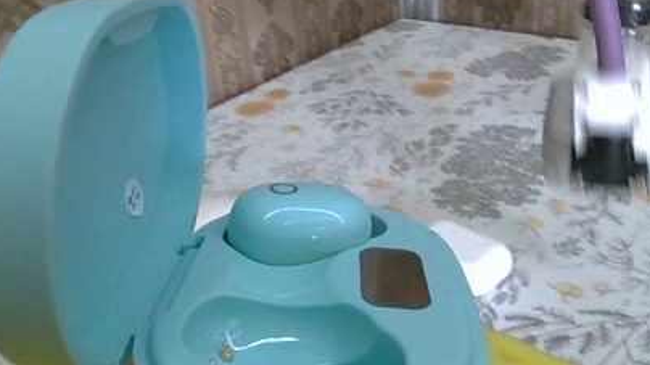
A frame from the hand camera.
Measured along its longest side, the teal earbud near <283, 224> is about two centimetres.
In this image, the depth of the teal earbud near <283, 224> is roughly nine centimetres.
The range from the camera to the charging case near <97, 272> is seven centimetres.
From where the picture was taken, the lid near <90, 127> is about seven centimetres away.
